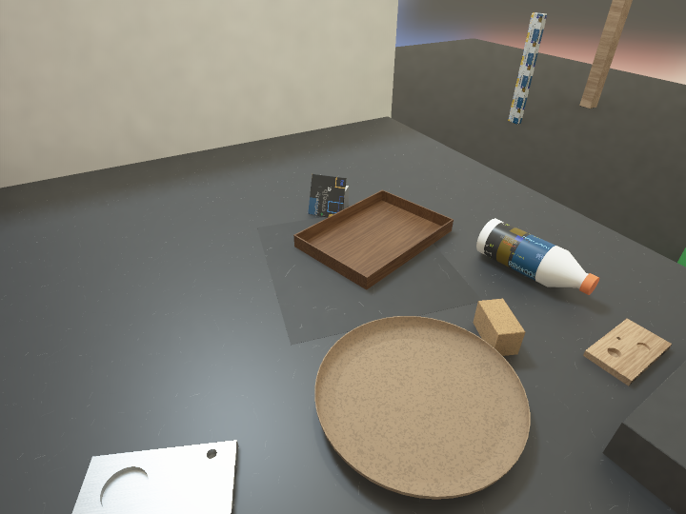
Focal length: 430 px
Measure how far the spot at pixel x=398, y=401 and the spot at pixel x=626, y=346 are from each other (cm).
32
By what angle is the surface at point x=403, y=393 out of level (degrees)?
0
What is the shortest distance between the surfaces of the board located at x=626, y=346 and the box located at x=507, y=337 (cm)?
9
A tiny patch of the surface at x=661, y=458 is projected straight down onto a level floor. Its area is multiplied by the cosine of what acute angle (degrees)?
89
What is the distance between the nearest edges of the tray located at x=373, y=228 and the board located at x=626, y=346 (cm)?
30
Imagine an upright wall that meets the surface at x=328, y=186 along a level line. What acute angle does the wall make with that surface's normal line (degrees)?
64
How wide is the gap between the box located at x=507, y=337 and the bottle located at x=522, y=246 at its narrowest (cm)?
11
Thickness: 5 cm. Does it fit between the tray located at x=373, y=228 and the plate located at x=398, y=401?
yes
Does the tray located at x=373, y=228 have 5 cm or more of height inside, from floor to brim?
no
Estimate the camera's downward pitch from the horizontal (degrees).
36
